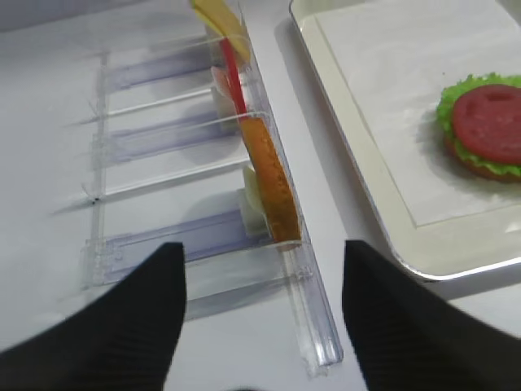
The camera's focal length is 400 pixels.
For the tomato slice at (487, 112), what's the left/right correction for the gripper?
right: 19.1 cm
How far must the end effector move forward until its tips are level with the tomato slice at (487, 112)?
23.0 cm
